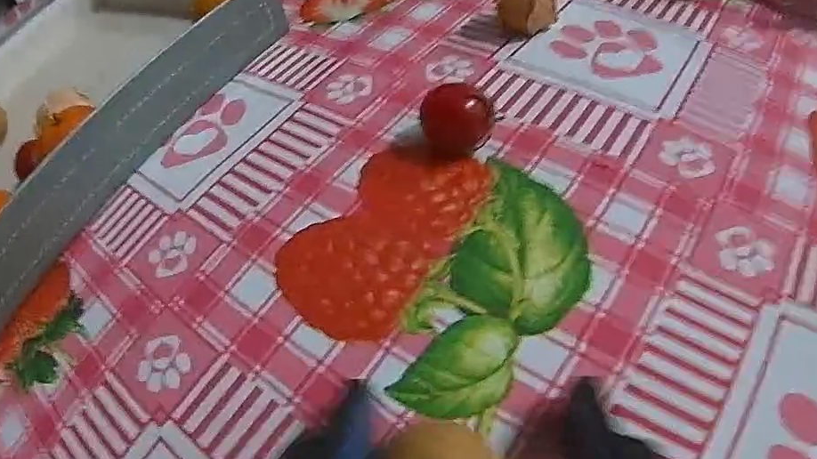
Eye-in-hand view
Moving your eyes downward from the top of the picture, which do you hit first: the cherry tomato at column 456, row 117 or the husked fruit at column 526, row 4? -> the husked fruit
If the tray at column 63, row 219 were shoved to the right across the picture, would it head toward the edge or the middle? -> the middle
